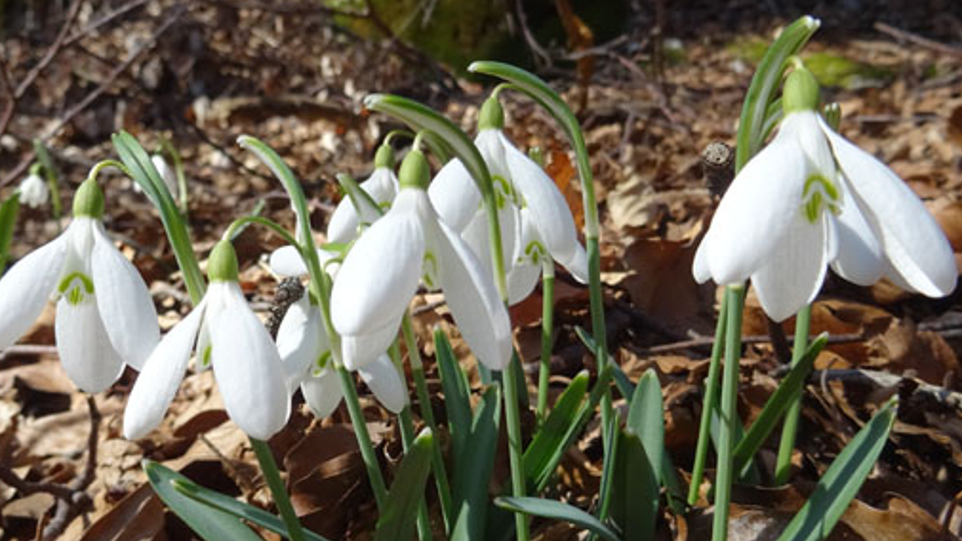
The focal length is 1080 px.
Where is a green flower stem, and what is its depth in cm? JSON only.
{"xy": [722, 471], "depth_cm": 15.4}
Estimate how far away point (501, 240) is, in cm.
15.7
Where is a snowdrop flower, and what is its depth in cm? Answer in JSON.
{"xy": [820, 218], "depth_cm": 13.7}
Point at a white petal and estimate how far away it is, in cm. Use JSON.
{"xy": [898, 221], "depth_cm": 13.1}
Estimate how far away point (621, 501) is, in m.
0.168
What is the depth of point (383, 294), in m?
0.128
